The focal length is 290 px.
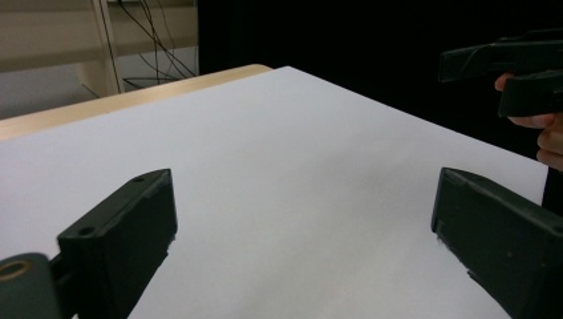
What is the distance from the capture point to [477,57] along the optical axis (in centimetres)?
23.2

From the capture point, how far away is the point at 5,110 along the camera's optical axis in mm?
1605

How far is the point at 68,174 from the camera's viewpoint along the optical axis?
30.2 cm

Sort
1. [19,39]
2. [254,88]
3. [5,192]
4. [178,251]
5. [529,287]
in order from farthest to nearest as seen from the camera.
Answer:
1. [19,39]
2. [254,88]
3. [5,192]
4. [178,251]
5. [529,287]

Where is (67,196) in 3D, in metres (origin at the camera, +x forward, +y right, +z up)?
(0.277, -0.208, -0.035)

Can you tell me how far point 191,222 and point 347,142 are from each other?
0.251m

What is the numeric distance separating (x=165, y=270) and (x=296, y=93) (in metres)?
0.408

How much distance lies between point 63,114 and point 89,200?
237mm

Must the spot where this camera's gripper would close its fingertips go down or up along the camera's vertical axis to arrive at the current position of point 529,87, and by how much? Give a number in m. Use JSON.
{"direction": "up", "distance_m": 0.048}

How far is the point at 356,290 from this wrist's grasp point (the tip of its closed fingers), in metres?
0.164

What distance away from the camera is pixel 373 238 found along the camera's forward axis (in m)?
0.280

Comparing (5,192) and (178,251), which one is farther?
(5,192)

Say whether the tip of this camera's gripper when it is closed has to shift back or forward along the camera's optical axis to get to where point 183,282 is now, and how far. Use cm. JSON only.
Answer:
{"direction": "forward", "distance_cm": 10.8}

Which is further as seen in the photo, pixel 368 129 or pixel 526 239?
pixel 368 129

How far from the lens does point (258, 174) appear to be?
0.339 m

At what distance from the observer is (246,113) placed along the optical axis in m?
0.460

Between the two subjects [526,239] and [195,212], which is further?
[195,212]

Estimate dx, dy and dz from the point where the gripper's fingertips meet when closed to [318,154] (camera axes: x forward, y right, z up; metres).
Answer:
(0.274, 0.039, 0.014)

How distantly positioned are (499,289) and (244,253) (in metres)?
0.205

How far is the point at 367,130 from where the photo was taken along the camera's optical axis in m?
0.461

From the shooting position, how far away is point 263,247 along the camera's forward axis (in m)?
0.256

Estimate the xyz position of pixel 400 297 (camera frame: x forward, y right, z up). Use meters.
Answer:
(0.233, 0.097, -0.112)

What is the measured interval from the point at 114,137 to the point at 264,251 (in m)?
0.253

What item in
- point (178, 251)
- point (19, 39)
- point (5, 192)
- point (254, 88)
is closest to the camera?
point (178, 251)

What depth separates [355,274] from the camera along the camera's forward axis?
0.806ft

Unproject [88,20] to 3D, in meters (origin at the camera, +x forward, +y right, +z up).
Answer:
(1.369, -0.926, 0.667)

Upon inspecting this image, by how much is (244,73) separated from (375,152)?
378 mm
